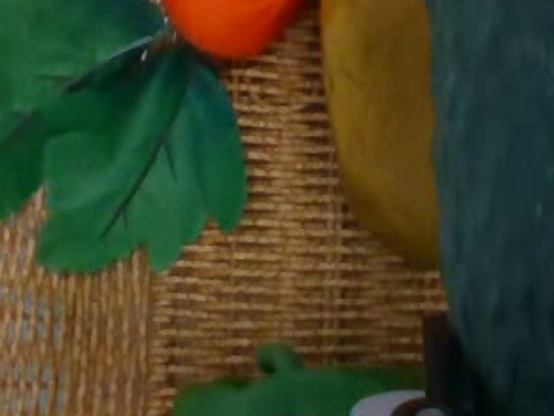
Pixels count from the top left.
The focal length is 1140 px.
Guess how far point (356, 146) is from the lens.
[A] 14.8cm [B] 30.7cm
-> B
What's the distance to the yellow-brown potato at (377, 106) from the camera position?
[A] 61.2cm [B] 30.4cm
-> B
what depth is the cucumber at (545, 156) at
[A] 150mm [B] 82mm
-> A
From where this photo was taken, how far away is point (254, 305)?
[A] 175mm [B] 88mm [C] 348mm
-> C
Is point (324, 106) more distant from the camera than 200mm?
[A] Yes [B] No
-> A
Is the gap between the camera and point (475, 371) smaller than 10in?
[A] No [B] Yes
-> B
